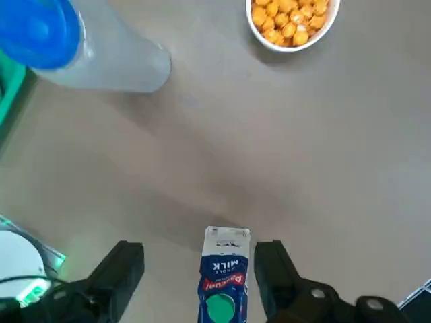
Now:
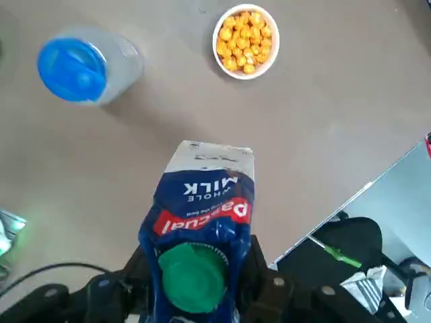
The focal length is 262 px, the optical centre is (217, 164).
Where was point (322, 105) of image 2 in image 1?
[420, 81]
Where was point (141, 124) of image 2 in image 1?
[176, 134]
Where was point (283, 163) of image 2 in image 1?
[369, 171]
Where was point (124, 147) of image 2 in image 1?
[159, 164]
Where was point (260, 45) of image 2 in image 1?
[312, 4]
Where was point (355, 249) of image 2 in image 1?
out of view
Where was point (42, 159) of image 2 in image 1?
[77, 184]
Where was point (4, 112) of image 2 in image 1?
[40, 136]
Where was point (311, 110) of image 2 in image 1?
[402, 91]
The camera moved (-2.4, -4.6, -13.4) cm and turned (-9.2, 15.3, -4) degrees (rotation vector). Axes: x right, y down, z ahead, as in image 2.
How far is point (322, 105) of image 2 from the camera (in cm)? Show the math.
Match in image 1: (420, 81)
Lens distortion: small
Corrected for the turn = (420, 81) rotated by (9.2, -15.3, 4) degrees = (339, 60)
Parallax in y = 60 - 105 = -45 px
Pixels from centre = 60 - 164 = -104 px
Depth = (focal length * move down - pixels from centre * move ahead) / parallax = (262 * (-4.6) - (-104) * (-13.4)) / (-45) = (-1205.2 - 1393.6) / (-45) = -2598.8 / (-45) = 57.8 cm
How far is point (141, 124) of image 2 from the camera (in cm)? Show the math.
Match in image 1: (176, 134)
Lens distortion: small
Corrected for the turn = (176, 134) rotated by (9.2, -15.3, 4) degrees = (100, 80)
Parallax in y = 80 - 124 = -44 px
Pixels from centre = 80 - 164 = -84 px
Depth = (focal length * move down - pixels from centre * move ahead) / parallax = (262 * (-4.6) - (-84) * (-13.4)) / (-44) = (-1205.2 - 1125.6) / (-44) = -2330.8 / (-44) = 53.0 cm
